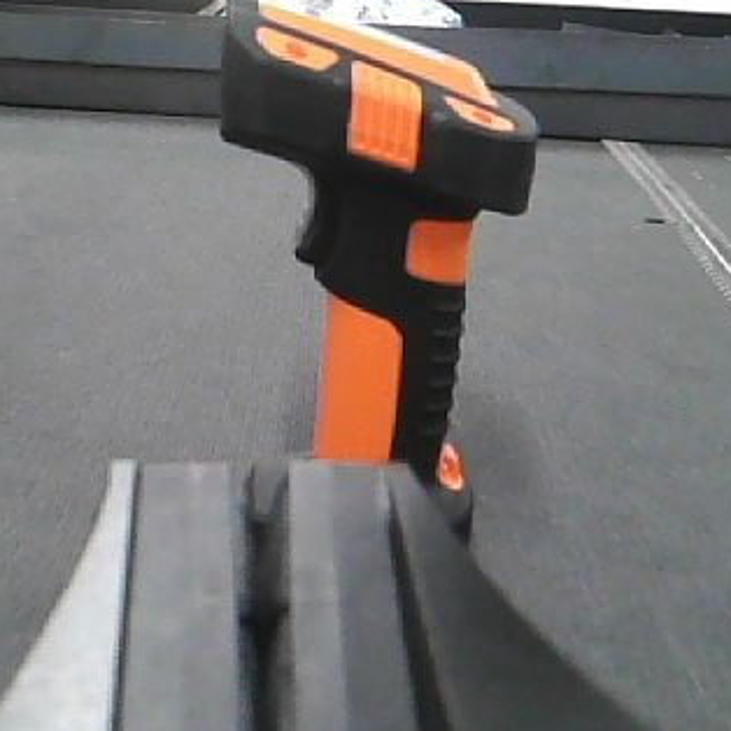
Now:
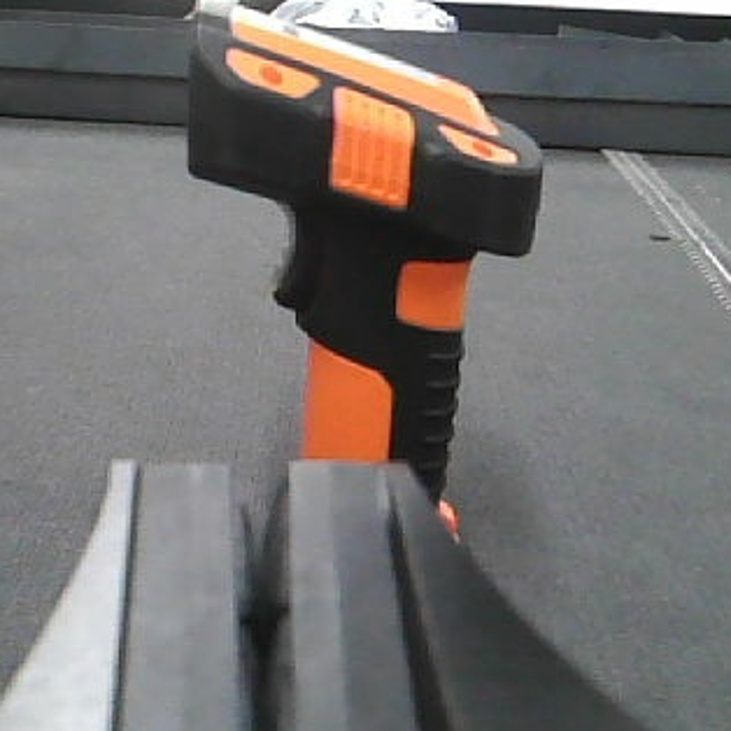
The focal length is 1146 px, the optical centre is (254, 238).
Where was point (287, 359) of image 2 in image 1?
[300, 328]
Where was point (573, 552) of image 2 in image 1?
[568, 497]
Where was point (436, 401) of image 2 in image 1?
[440, 349]
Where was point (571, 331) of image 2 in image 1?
[569, 305]
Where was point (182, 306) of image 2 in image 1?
[202, 280]
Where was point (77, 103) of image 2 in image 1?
[97, 94]
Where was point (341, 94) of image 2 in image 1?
[357, 67]
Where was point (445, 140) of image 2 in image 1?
[450, 109]
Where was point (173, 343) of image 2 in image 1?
[194, 313]
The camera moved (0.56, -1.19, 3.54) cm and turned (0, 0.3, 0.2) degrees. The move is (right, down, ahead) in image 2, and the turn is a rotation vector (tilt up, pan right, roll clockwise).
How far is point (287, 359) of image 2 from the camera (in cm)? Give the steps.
In image 1: (300, 328)
Lens distortion: small
Without the rotation = (300, 328) rotated by (0, -0.3, -0.2) degrees = (294, 328)
Parallax in y = 328 - 359 = -31 px
Pixels from centre = 328 - 238 = 90 px
Depth = (focal length × move down - pixels from centre × move ahead) / parallax = (1146 × (-1.19) - 90 × 3.54) / (-31) = (-1363.74 - 318.6) / (-31) = -1682.34 / (-31) = 54.3 cm
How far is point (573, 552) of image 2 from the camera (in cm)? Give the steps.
In image 1: (568, 497)
Lens distortion: small
Without the rotation = (568, 497) rotated by (0, -0.3, -0.2) degrees = (562, 496)
Parallax in y = 496 - 552 = -56 px
Pixels from centre = 496 - 238 = 258 px
Depth = (focal length × move down - pixels from centre × move ahead) / parallax = (1146 × (-1.19) - 258 × 3.54) / (-56) = (-1363.74 - 913.32) / (-56) = -2277.06 / (-56) = 40.7 cm
